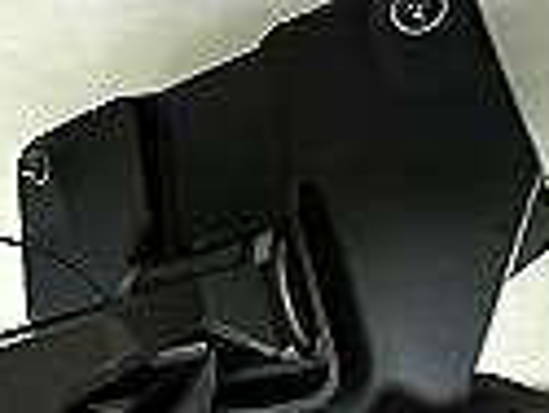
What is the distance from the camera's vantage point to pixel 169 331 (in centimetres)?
25.5

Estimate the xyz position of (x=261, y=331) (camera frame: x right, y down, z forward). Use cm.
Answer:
(-1.1, 10.3, 32.5)

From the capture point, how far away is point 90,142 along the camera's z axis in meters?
0.552

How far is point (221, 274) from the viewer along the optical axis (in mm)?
321

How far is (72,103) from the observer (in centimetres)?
89.9

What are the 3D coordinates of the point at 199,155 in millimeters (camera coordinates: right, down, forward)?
(-99, -67, 530)

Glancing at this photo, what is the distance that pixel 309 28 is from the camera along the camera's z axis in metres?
0.442

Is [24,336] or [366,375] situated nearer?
[24,336]

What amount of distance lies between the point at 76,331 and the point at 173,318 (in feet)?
0.248

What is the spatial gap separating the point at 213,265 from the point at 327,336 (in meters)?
0.125

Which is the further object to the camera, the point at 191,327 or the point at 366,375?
the point at 366,375

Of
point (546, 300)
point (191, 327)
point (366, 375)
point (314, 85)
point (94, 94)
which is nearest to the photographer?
point (191, 327)

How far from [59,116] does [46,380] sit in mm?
882

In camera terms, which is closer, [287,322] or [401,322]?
[287,322]

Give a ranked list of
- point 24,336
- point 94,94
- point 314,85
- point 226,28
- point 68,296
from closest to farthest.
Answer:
point 24,336 → point 314,85 → point 68,296 → point 226,28 → point 94,94

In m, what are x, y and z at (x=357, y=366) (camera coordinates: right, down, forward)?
(0.079, 0.152, 0.374)

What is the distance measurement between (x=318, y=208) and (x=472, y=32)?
0.765 feet

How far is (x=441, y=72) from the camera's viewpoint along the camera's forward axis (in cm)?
39.9

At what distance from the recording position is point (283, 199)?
46.0cm

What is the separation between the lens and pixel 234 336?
316 millimetres

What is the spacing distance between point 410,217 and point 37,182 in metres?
0.501

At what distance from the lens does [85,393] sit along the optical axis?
188 millimetres

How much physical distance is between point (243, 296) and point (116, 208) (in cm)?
27.7
